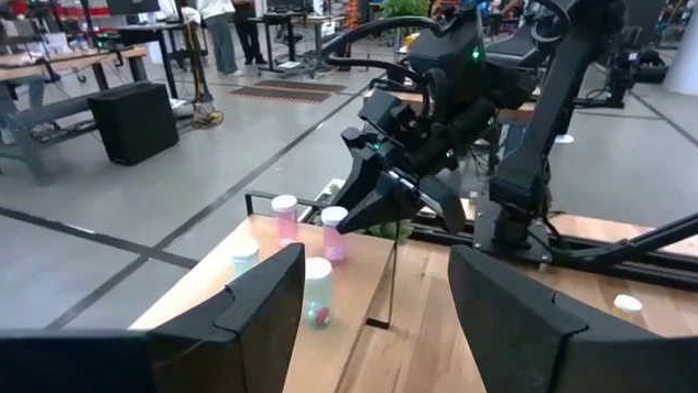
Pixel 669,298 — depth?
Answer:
52.0 cm
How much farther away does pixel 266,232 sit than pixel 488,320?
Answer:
36.0 cm
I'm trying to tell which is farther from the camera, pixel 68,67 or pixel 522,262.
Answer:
pixel 68,67
